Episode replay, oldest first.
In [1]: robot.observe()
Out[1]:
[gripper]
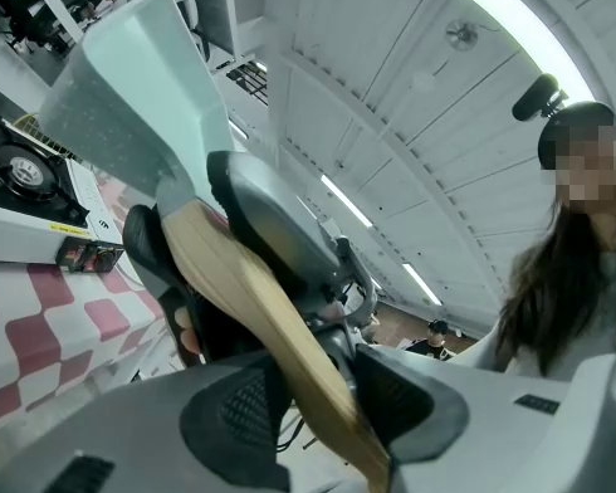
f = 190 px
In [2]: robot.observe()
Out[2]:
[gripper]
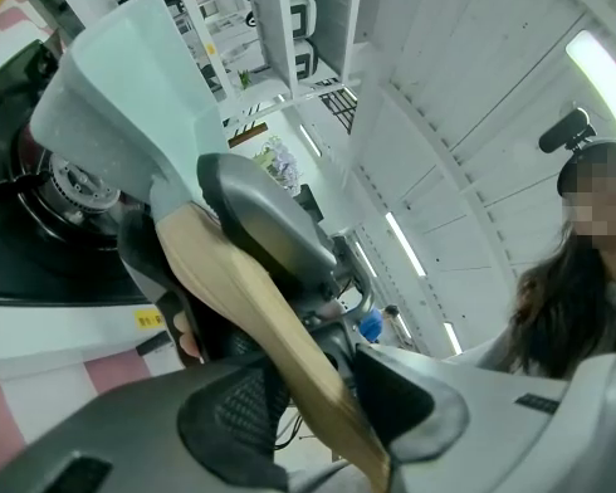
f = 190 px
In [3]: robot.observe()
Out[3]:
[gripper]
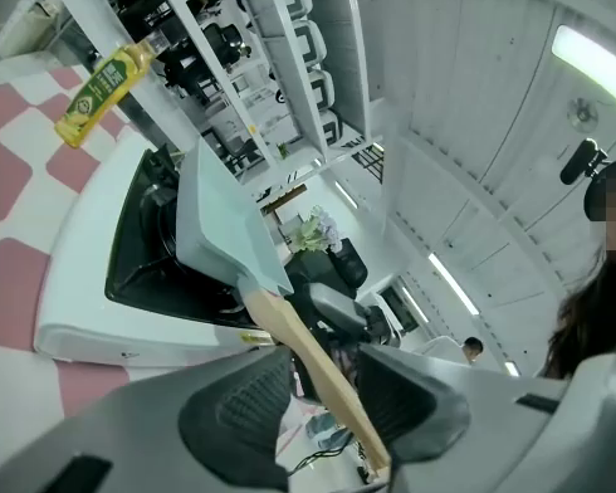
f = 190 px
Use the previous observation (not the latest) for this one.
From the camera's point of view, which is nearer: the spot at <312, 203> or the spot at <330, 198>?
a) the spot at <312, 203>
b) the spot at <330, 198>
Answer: a
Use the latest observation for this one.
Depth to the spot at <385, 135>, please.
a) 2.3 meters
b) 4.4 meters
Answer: a
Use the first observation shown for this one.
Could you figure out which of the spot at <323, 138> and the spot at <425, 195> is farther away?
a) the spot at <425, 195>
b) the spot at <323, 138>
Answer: b
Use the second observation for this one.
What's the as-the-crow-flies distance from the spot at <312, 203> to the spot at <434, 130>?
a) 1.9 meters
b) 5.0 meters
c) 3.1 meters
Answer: a
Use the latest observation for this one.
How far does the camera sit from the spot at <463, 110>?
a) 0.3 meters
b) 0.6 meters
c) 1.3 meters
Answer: c
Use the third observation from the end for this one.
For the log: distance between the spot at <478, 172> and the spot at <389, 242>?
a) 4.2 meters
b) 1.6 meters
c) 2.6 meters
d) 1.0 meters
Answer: c
